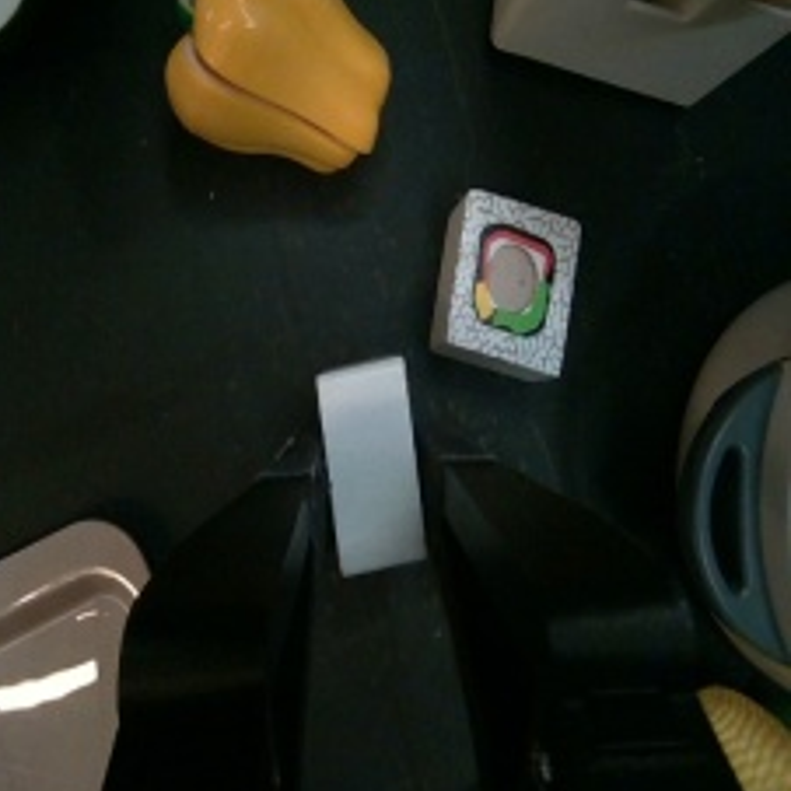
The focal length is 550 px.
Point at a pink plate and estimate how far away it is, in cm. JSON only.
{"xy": [1, 656], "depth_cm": 16.7}
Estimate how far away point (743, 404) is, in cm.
13.3
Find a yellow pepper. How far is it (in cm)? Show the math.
Pixel: (281, 54)
Opposite edges: (193, 26), (390, 75)
Apparent size = √((390 − 193)² + (75 − 26)²) = 203 px
True size ≈ 5.8 cm
Depth = focal length × true size ÷ apparent size = 550 × 5.8 ÷ 203 = 15.7 cm
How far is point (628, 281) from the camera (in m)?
0.190
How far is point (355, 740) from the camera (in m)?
0.176
